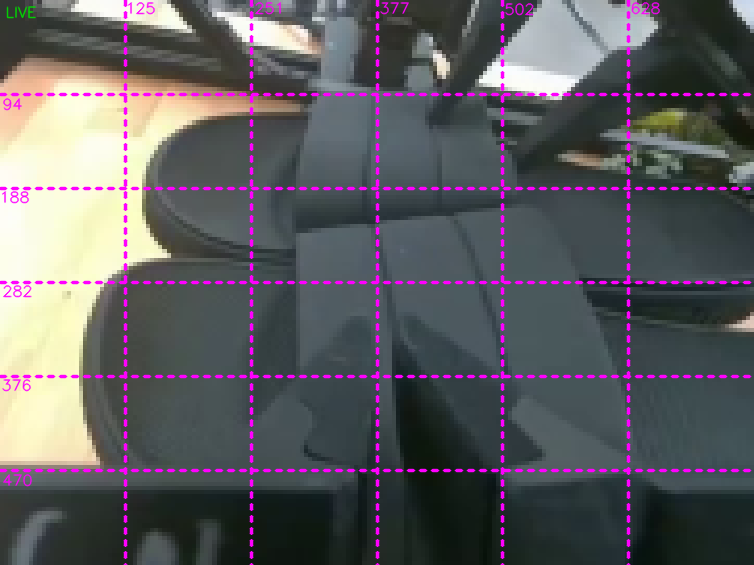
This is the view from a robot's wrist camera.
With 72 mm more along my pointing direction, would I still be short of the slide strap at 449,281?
No.
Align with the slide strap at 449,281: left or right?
Right.
